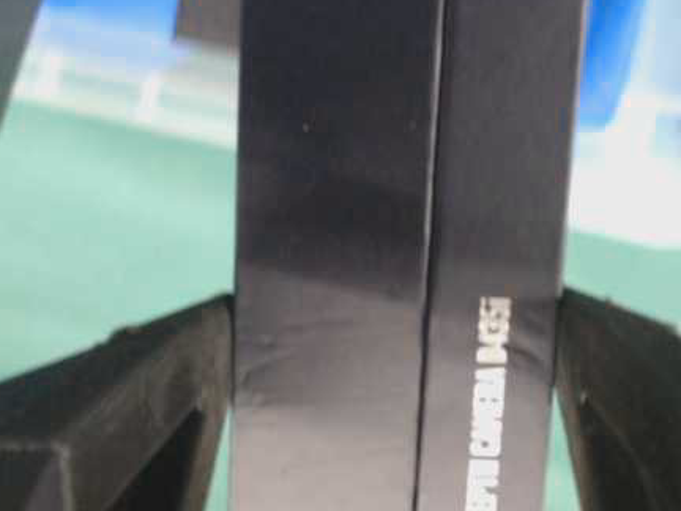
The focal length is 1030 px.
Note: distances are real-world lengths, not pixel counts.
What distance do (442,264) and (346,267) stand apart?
1.3 cm

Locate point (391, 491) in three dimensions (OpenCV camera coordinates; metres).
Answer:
(0.008, 0.035, 0.150)

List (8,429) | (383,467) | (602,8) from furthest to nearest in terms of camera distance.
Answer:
(602,8)
(383,467)
(8,429)

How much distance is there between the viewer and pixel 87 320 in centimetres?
48.8

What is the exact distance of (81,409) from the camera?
101 millimetres

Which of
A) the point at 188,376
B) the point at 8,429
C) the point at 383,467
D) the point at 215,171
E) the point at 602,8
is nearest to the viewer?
the point at 8,429

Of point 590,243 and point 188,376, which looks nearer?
point 188,376

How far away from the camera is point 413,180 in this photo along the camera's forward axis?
0.140 meters

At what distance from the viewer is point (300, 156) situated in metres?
0.141

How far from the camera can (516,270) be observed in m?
0.142

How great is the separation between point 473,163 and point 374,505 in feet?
0.172

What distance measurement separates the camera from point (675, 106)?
1.110 ft

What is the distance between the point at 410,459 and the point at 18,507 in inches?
2.97

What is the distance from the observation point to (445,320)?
0.469 feet

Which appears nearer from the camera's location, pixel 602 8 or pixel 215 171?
pixel 602 8

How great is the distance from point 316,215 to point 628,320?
0.044 meters

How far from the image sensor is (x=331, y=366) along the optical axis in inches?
5.73

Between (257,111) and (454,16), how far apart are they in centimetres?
2.9

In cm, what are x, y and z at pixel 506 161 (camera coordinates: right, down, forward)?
(2.3, -1.3, 13.9)

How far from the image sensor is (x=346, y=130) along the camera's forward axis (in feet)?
0.459

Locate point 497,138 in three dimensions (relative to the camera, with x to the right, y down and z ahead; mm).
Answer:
(21, -16, 139)

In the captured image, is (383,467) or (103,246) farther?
(103,246)
